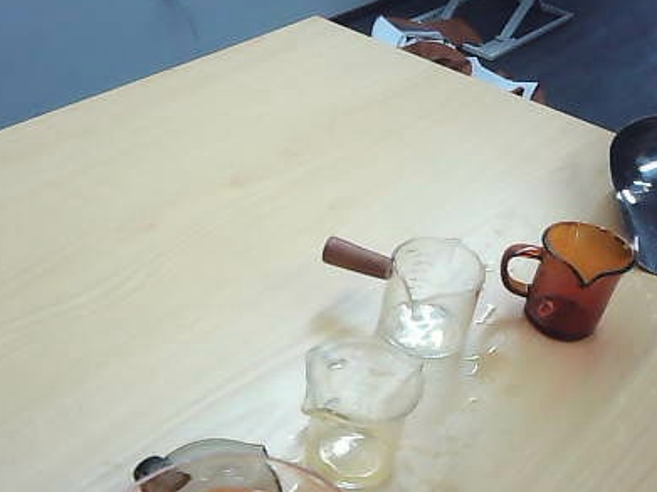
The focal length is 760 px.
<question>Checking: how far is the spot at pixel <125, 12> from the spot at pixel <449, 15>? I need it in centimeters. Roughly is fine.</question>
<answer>Approx. 154 centimeters.</answer>
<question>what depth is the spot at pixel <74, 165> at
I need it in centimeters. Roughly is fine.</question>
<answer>Approx. 63 centimeters.</answer>
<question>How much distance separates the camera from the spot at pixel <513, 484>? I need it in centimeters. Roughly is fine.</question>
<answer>Approx. 42 centimeters.</answer>
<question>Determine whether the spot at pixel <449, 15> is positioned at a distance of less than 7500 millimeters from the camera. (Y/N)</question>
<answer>Y.</answer>
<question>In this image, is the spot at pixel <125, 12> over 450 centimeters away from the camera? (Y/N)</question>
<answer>N.</answer>
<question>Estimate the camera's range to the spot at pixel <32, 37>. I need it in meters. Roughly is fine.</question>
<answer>Approx. 1.92 meters.</answer>
